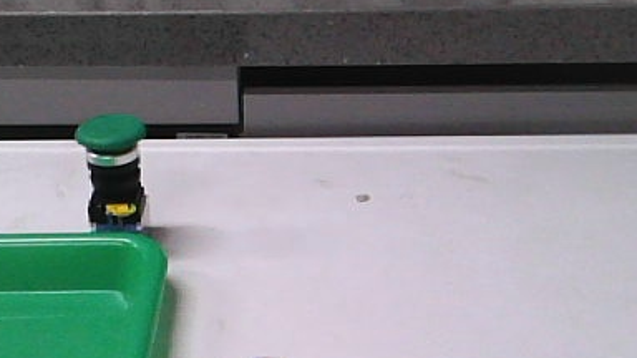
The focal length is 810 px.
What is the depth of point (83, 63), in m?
0.581
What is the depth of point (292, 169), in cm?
56.1
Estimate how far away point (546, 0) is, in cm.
55.4
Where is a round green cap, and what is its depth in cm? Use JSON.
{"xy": [113, 133], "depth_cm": 43.9}
